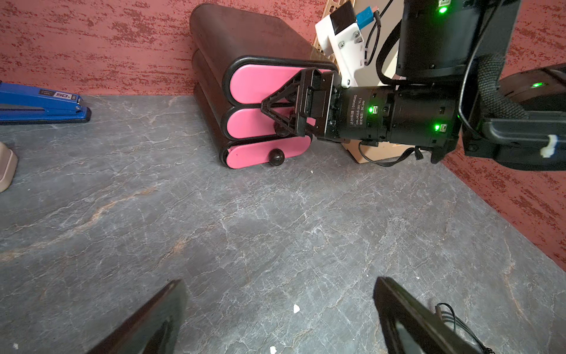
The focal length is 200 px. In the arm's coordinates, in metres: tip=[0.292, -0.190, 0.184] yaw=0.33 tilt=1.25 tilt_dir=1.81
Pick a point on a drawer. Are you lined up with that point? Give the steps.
Drawer: at (245, 37)
Going straight down, the gripper lands at: (239, 341)
Error right in the image ≈ -0.055 m (measured parallel to the ground, though from here the point appears right of the landing spot)
Error up in the image ≈ 0.296 m
Image right, in the arm's axes = (cos(yaw), sin(yaw)) = (cos(0.33), sin(0.33)) = (0.946, 0.324)
Image up, in the arm's axes = (-sin(yaw), cos(yaw)) = (-0.324, 0.946)
Move = error right × image right + error up × image up = -0.055 × (0.946, 0.324) + 0.296 × (-0.324, 0.946) = (-0.148, 0.262) m
New position = tip + move = (0.292, -0.190) + (-0.148, 0.262) = (0.144, 0.072) m
Distance to move = √((-0.148)² + 0.262²) = 0.301 m
Lined up (within 0.02 m)? 0.301 ≥ 0.02, so no
